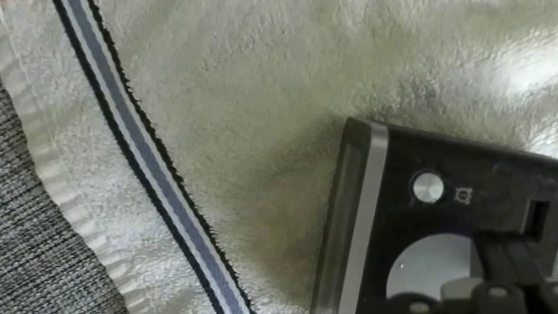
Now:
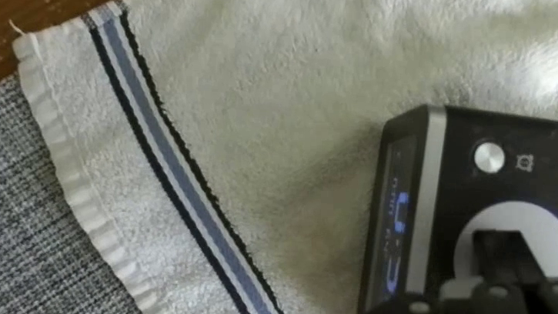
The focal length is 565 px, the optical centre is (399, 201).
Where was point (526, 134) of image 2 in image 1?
[468, 165]
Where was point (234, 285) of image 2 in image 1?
[198, 263]
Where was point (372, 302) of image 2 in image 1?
[321, 295]
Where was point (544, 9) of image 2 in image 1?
[524, 0]
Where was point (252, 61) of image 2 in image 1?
[217, 42]
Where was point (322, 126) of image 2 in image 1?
[285, 114]
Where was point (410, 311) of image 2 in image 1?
on the gripper
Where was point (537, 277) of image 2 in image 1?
on the gripper
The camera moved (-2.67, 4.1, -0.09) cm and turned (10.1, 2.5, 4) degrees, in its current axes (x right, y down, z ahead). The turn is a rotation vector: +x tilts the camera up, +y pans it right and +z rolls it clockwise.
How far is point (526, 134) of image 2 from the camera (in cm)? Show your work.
In image 1: (468, 165)
Lens distortion: small
Without the rotation = (468, 165) rotated by (-10.1, -2.5, -4) degrees = (444, 261)
Parallax in y = 261 - 134 = 127 px
Pixels from centre = 261 - 201 = 60 px
Depth = (focal length * move down - pixels from centre * move ahead) / parallax = (565 * 4.1 - 60 * (-0.09)) / 127 = (2316.5 - (-5.4)) / 127 = 2321.9 / 127 = 18.3 cm
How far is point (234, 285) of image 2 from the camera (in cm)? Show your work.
In image 1: (198, 263)
Lens distortion: small
Without the rotation = (198, 263) rotated by (-10.1, -2.5, -4) degrees = (170, 385)
Parallax in y = 385 - 285 = 100 px
Pixels from centre = 385 - 201 = 184 px
Depth = (focal length * move down - pixels from centre * move ahead) / parallax = (565 * 4.1 - 184 * (-0.09)) / 100 = (2316.5 - (-16.56)) / 100 = 2333.06 / 100 = 23.3 cm
